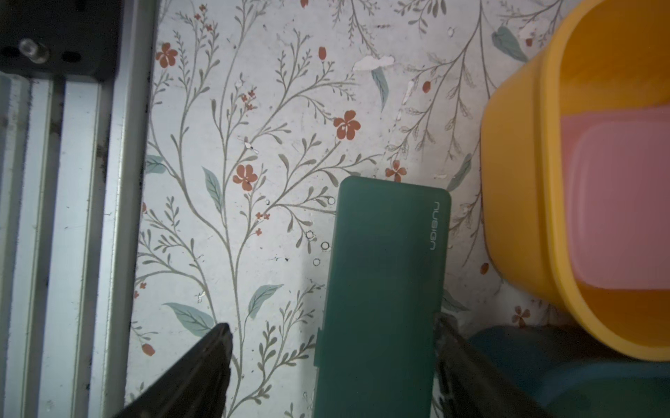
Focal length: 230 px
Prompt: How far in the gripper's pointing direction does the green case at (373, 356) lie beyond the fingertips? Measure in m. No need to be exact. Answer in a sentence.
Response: Projected onto the approach axis, the distance from the fingertips to the green case comes to 0.02 metres.

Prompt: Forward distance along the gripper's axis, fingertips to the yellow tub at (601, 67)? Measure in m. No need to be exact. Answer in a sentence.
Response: Counting only the direction the gripper points, the yellow tub is ahead of the jaw tips by 0.12 metres.

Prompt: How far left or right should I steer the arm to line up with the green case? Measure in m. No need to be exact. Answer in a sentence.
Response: Compared with the fingertips, the green case sits off to the side by 0.02 metres right.

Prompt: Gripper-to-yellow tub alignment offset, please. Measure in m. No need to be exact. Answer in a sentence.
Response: For the TCP to aim directly at the yellow tub, the required in-plane correction is 0.18 metres right and 0.10 metres up.

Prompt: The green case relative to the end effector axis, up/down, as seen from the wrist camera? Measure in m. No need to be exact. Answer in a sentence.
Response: In the gripper's frame, the green case sits relative to its pointing line, up or down, at 0.05 metres down.

